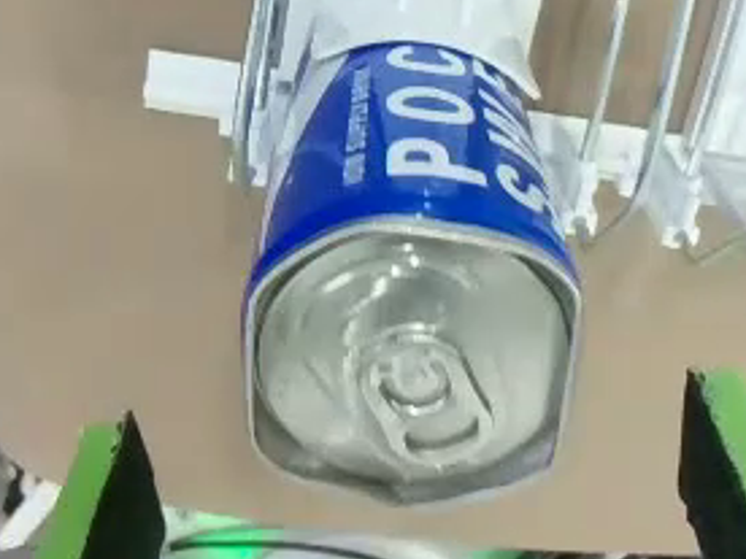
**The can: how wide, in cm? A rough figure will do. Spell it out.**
four centimetres

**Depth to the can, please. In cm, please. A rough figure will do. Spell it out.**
thirteen centimetres

